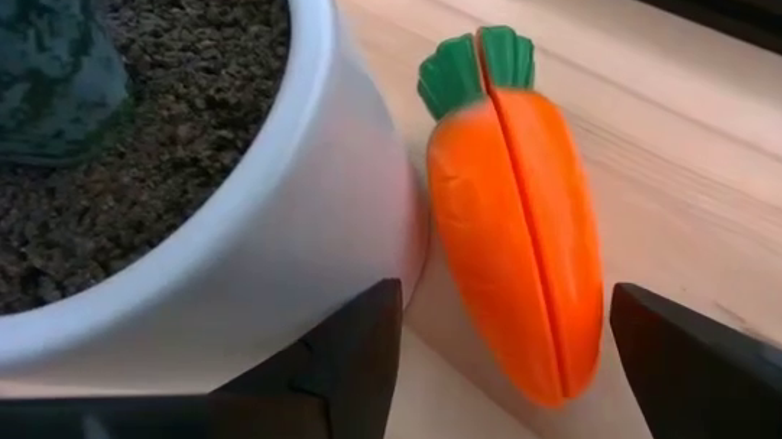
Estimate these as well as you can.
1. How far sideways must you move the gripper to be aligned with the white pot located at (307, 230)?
3.3 centimetres left, roughly.
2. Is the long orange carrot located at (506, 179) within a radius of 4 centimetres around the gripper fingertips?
Yes.
